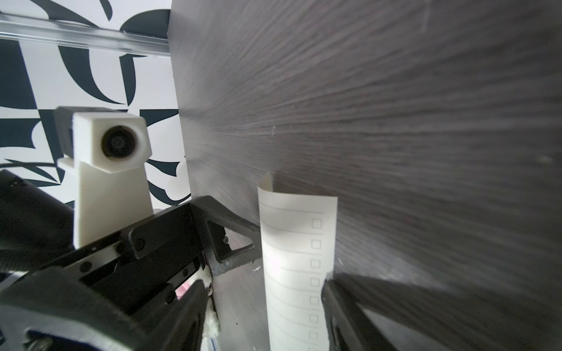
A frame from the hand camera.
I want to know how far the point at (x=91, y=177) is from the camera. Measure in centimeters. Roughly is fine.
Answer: approx. 11 centimeters
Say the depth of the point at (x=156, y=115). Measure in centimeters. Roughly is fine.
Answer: approx. 55 centimeters
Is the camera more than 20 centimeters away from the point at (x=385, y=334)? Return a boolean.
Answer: false
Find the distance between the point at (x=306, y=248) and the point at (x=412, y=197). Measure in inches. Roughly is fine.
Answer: approx. 2 inches
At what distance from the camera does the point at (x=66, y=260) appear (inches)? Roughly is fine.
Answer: approx. 5 inches
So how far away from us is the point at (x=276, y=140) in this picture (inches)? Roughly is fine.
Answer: approx. 5 inches
